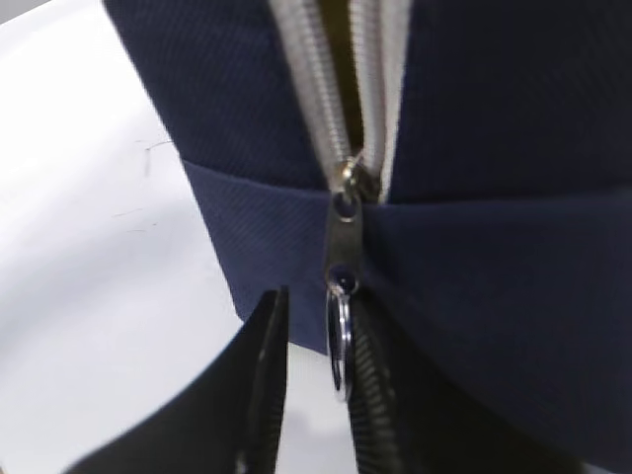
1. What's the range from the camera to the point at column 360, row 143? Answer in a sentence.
Relative to the camera, the point at column 360, row 143 sits at a depth of 9.7 cm.
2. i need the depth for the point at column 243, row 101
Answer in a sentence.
From the lens, the point at column 243, row 101 is about 9.8 cm away.
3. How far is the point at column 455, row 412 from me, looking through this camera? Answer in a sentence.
The estimated depth of the point at column 455, row 412 from the camera is 6.9 cm.
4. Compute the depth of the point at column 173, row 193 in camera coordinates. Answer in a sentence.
In this image, the depth of the point at column 173, row 193 is roughly 28.3 cm.
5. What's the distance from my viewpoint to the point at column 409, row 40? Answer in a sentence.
The z-distance from the camera to the point at column 409, row 40 is 7.1 cm.
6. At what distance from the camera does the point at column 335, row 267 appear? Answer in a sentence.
The point at column 335, row 267 sits 11.0 cm from the camera.
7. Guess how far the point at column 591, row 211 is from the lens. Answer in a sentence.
The camera sees the point at column 591, row 211 at a depth of 9.2 cm.
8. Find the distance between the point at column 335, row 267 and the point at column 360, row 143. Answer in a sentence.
The straight-line distance between the point at column 335, row 267 and the point at column 360, row 143 is 3.0 cm.
